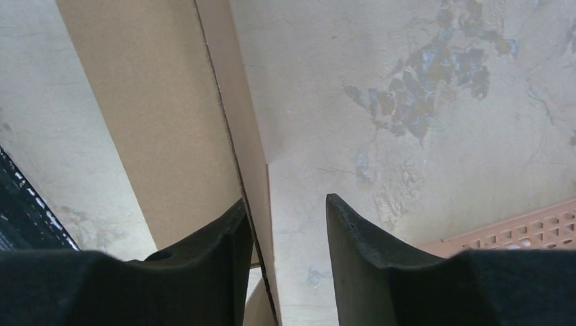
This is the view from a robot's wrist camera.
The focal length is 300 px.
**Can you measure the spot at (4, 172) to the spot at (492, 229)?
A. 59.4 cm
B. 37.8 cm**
A. 59.4 cm

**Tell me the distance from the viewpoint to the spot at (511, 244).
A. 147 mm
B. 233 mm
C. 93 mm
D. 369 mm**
D. 369 mm

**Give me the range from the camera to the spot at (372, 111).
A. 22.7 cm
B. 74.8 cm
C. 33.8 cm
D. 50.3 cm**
C. 33.8 cm

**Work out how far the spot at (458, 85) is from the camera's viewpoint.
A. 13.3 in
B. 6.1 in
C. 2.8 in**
A. 13.3 in

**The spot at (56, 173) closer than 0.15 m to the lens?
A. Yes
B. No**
B. No

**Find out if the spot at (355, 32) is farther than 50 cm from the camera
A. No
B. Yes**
A. No

